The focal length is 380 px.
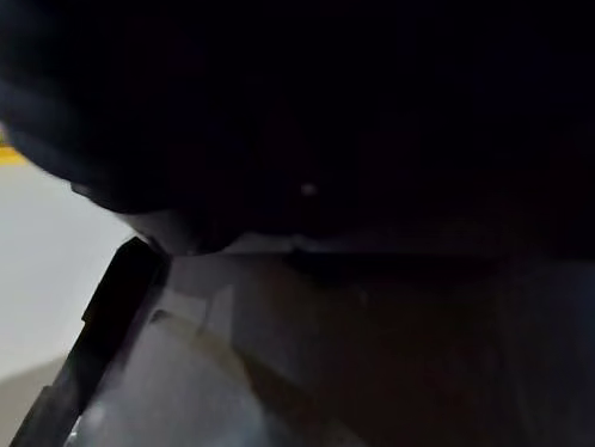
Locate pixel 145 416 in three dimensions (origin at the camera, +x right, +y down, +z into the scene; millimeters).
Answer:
(-33, 42, 80)

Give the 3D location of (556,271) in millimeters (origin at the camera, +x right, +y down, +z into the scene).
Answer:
(41, 8, 59)

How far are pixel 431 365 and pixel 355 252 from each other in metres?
0.025

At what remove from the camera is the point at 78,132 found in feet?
0.202

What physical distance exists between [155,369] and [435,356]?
0.202ft

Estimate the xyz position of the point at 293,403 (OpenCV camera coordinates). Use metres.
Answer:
(-0.001, 0.032, 0.065)

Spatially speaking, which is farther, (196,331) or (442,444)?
(196,331)

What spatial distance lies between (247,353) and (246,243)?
0.023m

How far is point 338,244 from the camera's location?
0.249ft

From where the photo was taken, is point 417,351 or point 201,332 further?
point 201,332

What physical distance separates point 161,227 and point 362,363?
0.047 meters

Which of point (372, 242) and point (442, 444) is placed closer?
point (442, 444)

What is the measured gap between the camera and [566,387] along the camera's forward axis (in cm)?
5.0

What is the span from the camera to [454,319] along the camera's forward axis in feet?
0.200

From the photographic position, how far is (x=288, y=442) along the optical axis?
6.2 centimetres

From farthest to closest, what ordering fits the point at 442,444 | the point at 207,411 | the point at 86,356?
the point at 86,356 > the point at 207,411 > the point at 442,444

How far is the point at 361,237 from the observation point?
0.074 m

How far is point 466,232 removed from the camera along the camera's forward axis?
6.7 centimetres

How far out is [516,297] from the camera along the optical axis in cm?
5.9

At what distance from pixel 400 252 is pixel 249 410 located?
0.041 m

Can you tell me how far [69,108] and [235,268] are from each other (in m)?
0.044

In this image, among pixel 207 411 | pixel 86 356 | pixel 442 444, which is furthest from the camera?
pixel 86 356

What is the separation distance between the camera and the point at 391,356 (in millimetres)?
62
